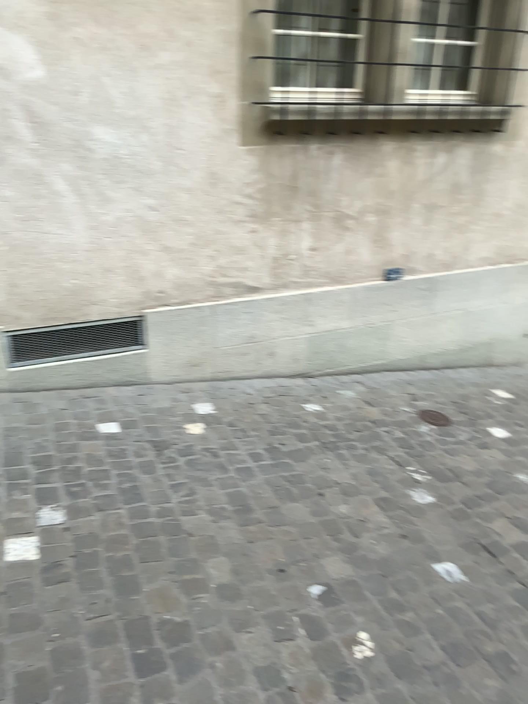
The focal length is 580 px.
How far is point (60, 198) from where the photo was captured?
267 cm

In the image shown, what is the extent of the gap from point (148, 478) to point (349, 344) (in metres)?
1.64

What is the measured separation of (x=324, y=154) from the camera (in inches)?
124

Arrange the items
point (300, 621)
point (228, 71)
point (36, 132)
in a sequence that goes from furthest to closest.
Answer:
1. point (228, 71)
2. point (36, 132)
3. point (300, 621)

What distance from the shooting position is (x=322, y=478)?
8.64 feet

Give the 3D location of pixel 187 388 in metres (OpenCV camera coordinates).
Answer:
(-0.42, 0.24, 3.24)

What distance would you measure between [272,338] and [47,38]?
185 centimetres

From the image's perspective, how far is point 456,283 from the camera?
370 cm

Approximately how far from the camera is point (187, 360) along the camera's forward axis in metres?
3.26

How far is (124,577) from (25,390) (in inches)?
53.5

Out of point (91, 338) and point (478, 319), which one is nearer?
point (91, 338)

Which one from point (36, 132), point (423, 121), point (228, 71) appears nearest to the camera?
point (36, 132)

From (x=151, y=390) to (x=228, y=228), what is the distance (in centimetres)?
96

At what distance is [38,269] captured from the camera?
276 centimetres

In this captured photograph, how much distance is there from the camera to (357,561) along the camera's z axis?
218 cm

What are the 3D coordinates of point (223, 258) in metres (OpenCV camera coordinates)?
(-0.21, -0.46, 3.10)

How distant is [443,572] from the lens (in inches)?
86.7

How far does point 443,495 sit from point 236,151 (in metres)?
1.93

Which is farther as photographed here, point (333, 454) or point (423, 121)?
point (423, 121)

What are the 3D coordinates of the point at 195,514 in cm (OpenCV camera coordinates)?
(-27, 67, 228)

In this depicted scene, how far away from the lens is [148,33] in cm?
259

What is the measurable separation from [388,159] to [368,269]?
0.62 m

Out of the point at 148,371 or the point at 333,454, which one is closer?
the point at 333,454
